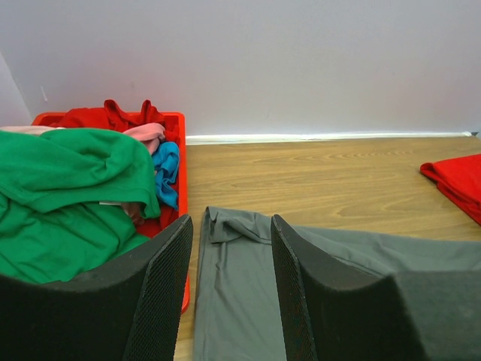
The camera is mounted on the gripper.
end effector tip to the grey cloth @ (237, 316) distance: 12.7 in
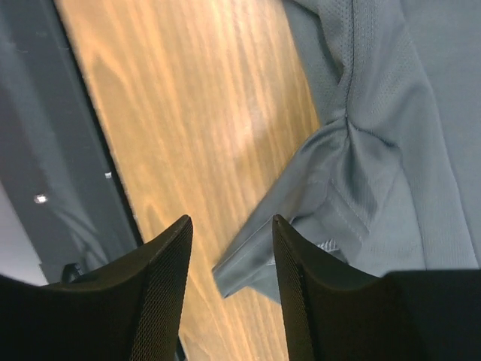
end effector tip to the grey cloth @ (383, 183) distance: 3.1 in
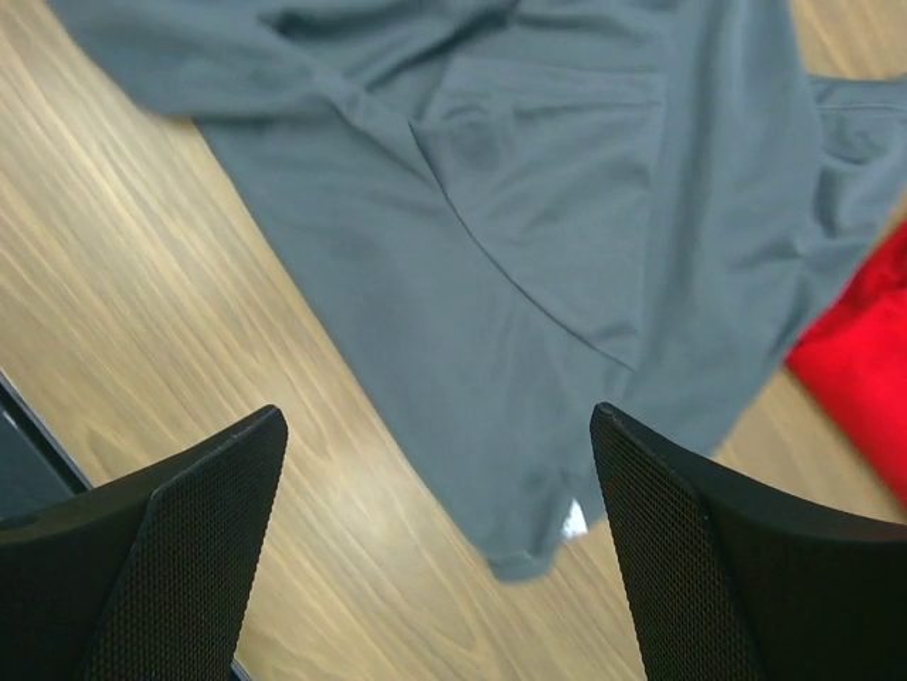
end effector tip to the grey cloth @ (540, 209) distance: 7.6 in
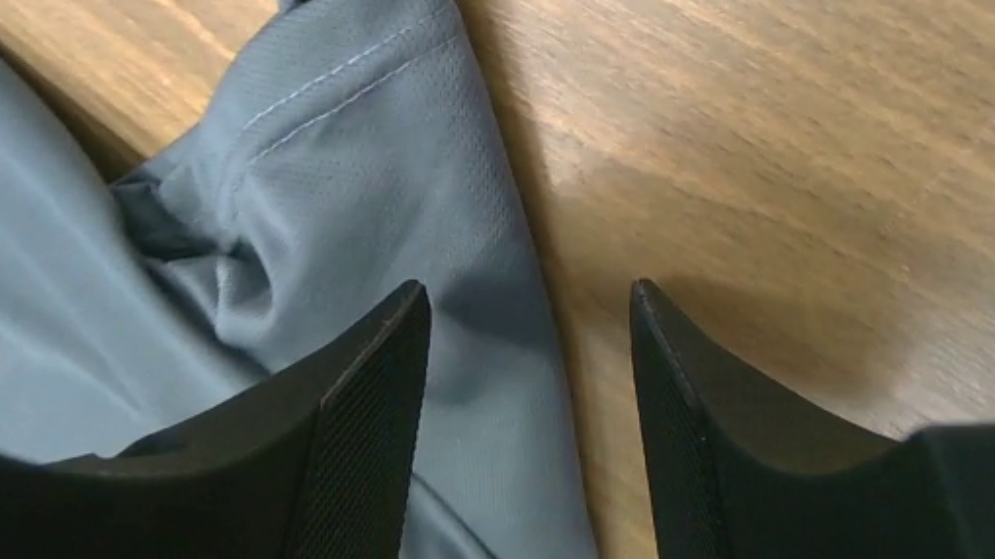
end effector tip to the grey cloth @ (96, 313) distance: 5.5 in
